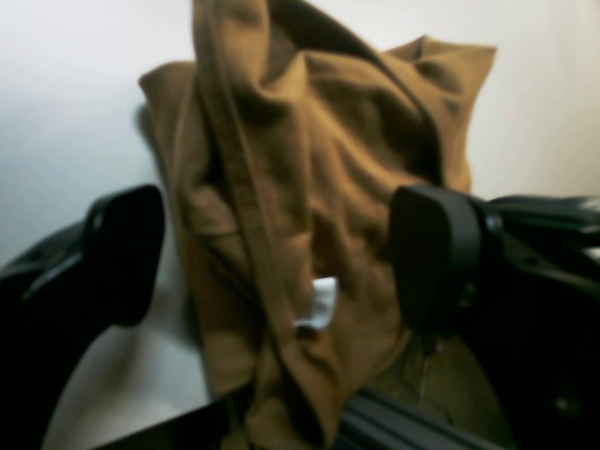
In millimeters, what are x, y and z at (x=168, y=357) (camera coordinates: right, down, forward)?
(-58, 59, 146)

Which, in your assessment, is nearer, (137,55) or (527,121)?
(137,55)

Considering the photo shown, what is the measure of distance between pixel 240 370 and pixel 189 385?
0.035 meters

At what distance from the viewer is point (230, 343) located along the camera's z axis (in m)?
0.128

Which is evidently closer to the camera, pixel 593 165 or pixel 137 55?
pixel 137 55

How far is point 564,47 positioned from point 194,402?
0.572m

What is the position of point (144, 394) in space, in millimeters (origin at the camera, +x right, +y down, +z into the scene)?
(-67, 72, 140)

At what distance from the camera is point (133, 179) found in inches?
5.68

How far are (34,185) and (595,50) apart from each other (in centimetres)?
70.8

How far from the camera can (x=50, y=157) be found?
128 millimetres

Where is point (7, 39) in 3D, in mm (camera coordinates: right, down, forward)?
(-113, -72, 124)

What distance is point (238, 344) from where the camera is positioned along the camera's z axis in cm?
12.8

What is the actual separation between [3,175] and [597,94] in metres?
0.680

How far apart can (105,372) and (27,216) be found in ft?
0.226

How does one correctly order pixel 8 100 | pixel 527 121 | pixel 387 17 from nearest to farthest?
pixel 8 100
pixel 387 17
pixel 527 121

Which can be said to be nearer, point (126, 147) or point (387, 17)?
point (126, 147)

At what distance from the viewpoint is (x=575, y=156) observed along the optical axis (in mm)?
433

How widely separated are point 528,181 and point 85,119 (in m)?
0.387

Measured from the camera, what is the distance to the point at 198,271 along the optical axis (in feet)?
0.401

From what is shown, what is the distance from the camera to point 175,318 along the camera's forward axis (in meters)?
0.147

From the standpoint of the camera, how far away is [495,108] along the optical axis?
0.329 metres

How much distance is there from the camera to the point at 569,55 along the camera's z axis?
45.3 centimetres

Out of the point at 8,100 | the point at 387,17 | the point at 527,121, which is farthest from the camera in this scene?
the point at 527,121
